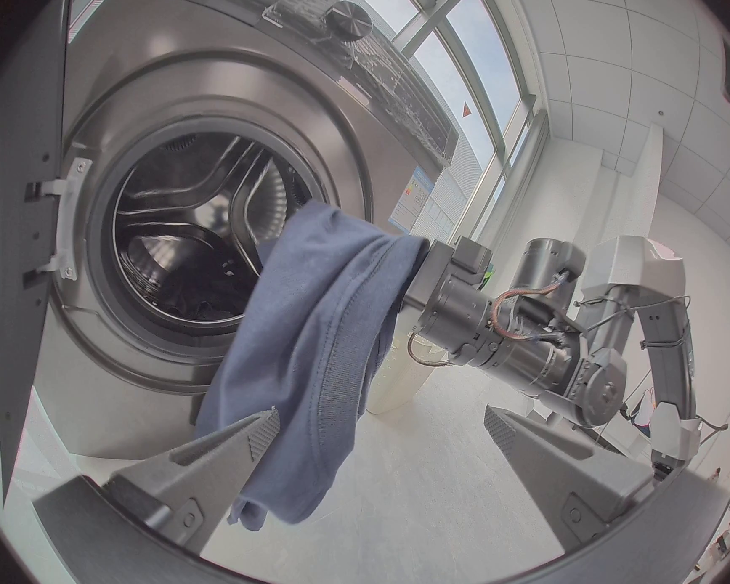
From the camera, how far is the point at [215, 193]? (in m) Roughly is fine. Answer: ~0.39 m
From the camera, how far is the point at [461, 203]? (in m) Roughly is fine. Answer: ~1.76 m
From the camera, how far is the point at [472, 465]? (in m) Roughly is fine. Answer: ~0.65 m
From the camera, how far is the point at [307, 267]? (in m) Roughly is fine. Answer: ~0.14 m
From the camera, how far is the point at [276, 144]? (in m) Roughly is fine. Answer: ~0.21 m
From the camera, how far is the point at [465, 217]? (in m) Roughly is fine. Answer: ~1.86 m
